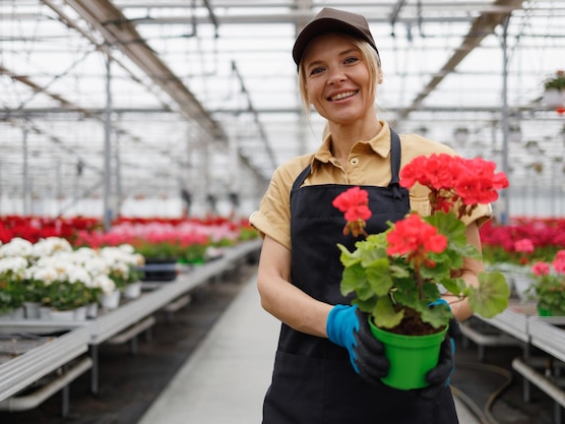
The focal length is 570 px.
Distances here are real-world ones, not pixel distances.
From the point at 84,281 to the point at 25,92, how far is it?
766 centimetres

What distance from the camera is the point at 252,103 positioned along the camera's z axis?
12530mm

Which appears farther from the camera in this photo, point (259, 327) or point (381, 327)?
point (259, 327)

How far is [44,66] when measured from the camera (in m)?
9.30

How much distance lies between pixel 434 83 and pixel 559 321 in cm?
685

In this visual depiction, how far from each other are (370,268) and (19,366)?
1710 millimetres

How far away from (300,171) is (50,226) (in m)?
4.06

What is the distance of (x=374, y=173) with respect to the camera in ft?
3.84

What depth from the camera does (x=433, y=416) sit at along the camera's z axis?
43.1 inches

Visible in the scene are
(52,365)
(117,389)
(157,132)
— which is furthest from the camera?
(157,132)

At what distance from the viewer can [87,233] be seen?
5.33m

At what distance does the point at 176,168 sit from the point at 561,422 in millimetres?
22096

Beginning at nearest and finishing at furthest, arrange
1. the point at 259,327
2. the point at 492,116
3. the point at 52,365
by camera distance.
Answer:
the point at 52,365 < the point at 259,327 < the point at 492,116

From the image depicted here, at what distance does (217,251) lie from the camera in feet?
24.2

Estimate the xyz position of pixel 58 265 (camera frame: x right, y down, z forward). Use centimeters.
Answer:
(-123, 29, 310)

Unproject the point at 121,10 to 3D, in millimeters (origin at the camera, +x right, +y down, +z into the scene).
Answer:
(-1456, -1819, 5133)

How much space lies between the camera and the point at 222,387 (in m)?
3.79

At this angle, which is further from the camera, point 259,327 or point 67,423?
point 259,327

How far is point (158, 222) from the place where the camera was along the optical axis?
28.3 feet

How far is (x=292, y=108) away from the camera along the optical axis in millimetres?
12020

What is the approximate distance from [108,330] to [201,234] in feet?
12.6

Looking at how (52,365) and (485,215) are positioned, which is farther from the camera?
(52,365)

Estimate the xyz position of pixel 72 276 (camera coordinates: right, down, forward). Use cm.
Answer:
(-115, 35, 310)
